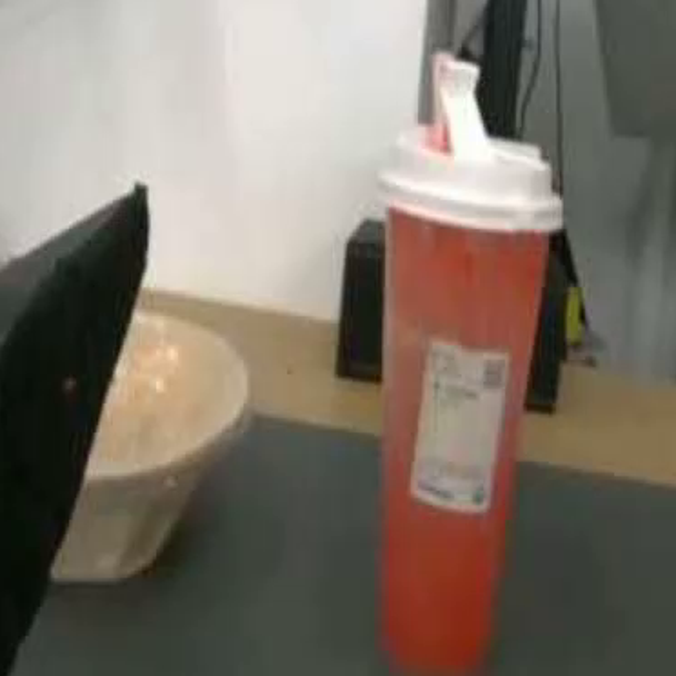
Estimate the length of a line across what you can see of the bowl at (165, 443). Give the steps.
Real size ≈ 15.6 cm
Edges: (120, 578), (203, 330)
Size in pixels = √((203 − 120)² + (578 − 330)²) = 262 px
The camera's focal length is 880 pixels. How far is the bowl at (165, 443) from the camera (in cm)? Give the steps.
Depth = focal length × real size ÷ size in pixels = 880 × 15.6 ÷ 262 = 52.4 cm
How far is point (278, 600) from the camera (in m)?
0.468
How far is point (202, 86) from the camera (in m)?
0.953
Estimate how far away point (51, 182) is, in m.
0.978
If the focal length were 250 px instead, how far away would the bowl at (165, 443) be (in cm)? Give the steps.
Depth = focal length × real size ÷ size in pixels = 250 × 15.6 ÷ 262 = 14.9 cm
